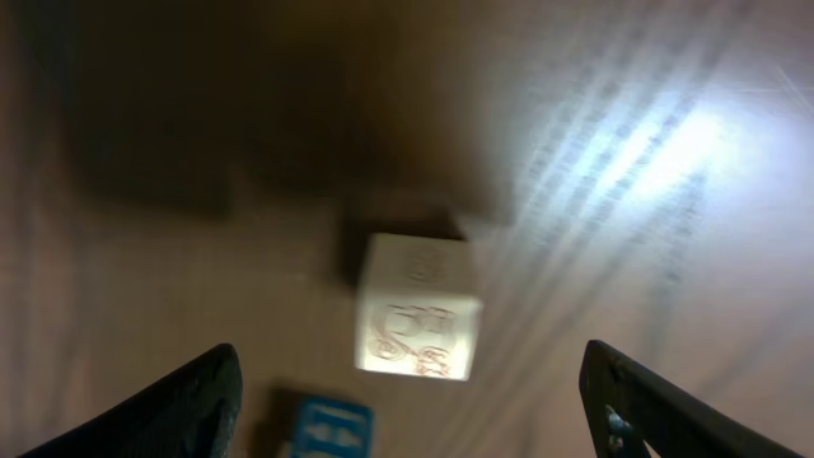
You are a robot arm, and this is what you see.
In its own frame, the gripper should go toward the blue-sided cube near column 335, row 424 by 2.6 cm to the left and 6.3 cm down.
